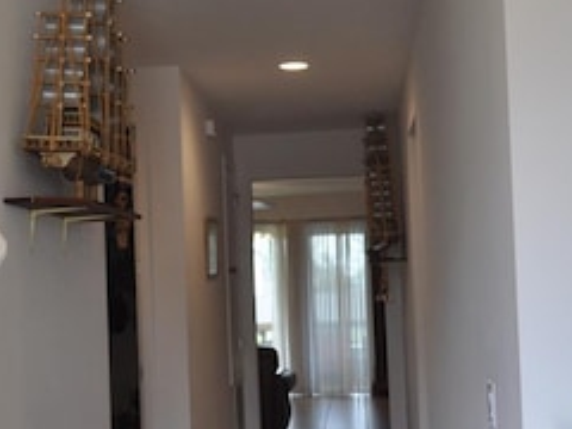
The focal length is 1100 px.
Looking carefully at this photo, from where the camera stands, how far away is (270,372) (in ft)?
32.2

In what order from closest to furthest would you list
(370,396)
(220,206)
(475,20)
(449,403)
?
(475,20)
(449,403)
(220,206)
(370,396)

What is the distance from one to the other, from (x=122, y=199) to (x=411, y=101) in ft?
5.22

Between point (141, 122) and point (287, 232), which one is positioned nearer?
point (141, 122)

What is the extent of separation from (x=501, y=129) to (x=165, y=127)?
379 centimetres

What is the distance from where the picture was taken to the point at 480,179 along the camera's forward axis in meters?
2.98

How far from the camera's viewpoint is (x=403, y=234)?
7.65 meters

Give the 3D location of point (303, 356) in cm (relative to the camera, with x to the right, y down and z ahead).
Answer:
(22, 189, 1484)

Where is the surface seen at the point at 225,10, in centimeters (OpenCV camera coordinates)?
(-27, -89, 486)

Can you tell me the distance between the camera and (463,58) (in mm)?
3270

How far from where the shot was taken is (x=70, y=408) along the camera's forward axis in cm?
373

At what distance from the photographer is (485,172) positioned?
2.87 m

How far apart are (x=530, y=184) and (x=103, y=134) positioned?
5.48 feet

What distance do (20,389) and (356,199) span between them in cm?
1083

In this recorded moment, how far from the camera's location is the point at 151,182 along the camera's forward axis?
6.15 meters

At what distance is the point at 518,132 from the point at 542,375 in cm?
50

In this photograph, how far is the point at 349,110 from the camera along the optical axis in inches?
308

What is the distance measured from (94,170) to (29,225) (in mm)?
281

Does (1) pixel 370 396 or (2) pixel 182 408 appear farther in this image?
(1) pixel 370 396

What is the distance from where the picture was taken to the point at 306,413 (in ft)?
41.8

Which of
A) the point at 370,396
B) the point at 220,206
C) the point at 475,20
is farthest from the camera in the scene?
the point at 370,396

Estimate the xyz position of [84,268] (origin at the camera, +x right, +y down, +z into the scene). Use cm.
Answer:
(-76, 20, 409)

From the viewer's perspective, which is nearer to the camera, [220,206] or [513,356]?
[513,356]
